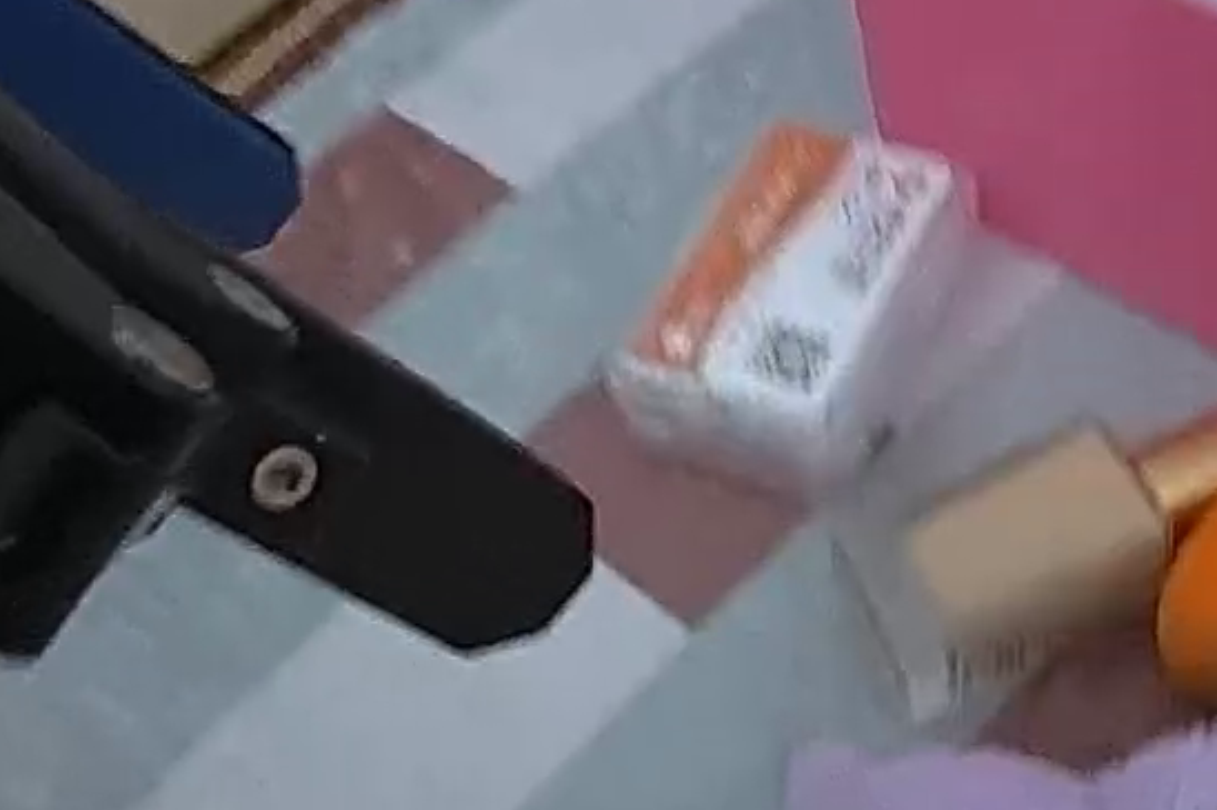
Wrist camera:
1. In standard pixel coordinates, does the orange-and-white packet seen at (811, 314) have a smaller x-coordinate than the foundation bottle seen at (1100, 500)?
yes
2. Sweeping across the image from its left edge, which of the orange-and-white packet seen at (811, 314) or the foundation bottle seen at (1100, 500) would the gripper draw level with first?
the orange-and-white packet
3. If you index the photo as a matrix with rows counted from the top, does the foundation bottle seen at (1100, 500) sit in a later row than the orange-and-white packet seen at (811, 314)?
yes
